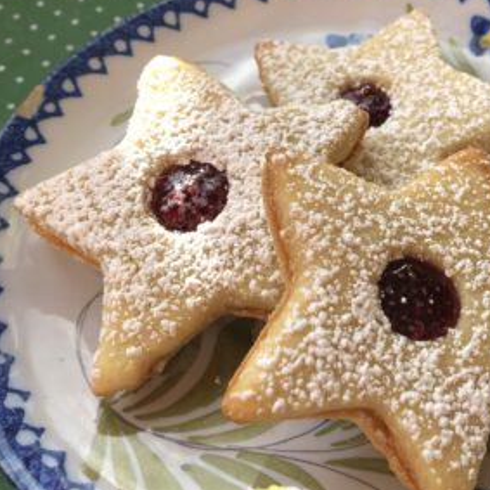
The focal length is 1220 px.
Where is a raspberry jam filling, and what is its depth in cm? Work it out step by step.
Pixel: (418, 298)
Endpoints: (388, 264), (447, 329)
Span in pixels = √((447 - 388)² + (329 - 264)²) = 88 px
Physical span ≈ 2.1 cm
Depth = focal length × physical span / span in pixels = 1220 × 2.1 / 88 = 29.1 cm
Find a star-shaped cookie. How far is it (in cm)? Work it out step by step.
Pixel: (400, 319)
Endpoints: (296, 156), (473, 489)
Span in pixels = √((473 - 296)² + (489 - 156)²) = 377 px
Physical span ≈ 9.0 cm
Depth = focal length × physical span / span in pixels = 1220 × 9.0 / 377 = 29.1 cm
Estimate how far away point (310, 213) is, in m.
0.30
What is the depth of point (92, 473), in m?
0.29
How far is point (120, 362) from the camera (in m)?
0.30
